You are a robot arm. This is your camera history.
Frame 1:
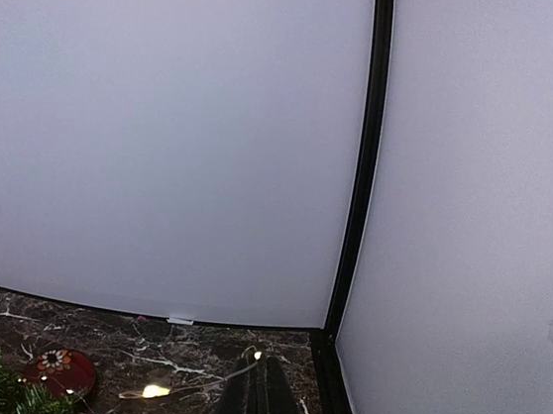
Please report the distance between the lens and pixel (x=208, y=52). approximately 58.6 centimeters
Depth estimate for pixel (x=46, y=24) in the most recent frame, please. approximately 53.1 centimeters
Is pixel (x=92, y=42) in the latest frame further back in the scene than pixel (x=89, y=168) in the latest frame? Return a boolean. false
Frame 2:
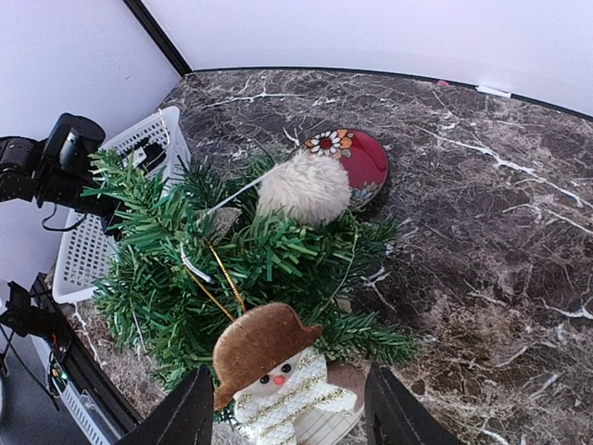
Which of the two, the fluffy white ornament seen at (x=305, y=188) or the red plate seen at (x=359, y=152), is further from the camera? the red plate
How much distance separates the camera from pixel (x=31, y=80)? approximately 52.9 centimeters
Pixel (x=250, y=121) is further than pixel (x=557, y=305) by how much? approximately 33.2 centimeters
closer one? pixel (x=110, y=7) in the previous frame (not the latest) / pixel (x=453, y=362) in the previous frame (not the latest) pixel (x=453, y=362) in the previous frame (not the latest)
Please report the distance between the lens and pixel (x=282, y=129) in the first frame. approximately 64.4 centimeters
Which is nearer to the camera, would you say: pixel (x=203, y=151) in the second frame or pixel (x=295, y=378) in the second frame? pixel (x=295, y=378) in the second frame
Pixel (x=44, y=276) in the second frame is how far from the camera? approximately 65.3 centimeters
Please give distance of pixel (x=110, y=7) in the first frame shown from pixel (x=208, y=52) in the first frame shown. approximately 23.1 centimeters
